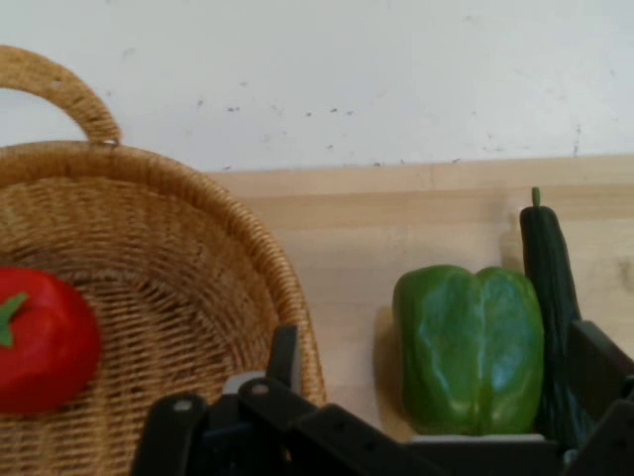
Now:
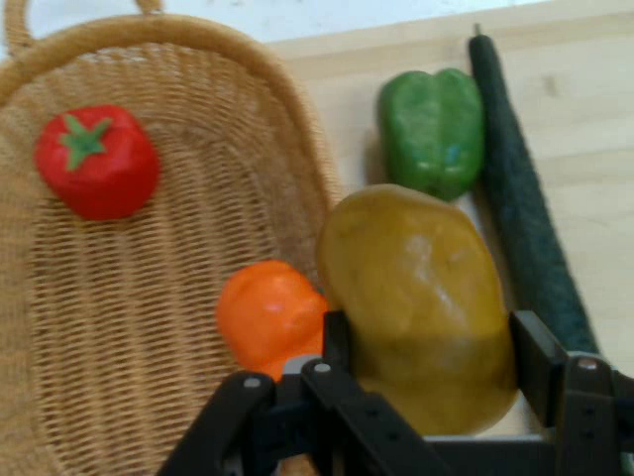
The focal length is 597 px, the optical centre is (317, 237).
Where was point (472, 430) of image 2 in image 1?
out of view
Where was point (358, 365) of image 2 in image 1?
out of view
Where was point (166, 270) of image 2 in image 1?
out of view
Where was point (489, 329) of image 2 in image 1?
out of view
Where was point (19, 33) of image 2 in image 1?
out of view
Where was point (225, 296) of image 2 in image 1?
out of view
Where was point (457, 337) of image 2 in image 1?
out of view
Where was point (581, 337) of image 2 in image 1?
out of view
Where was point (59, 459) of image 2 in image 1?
out of view
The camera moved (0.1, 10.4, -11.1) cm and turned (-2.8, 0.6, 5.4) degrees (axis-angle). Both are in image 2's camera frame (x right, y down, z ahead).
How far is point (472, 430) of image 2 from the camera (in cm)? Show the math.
Match in image 1: out of view, so can't triangulate
Estimated depth: about 17.2 cm
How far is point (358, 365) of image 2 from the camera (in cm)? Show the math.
Match in image 1: out of view, so can't triangulate
Estimated depth: about 17.4 cm
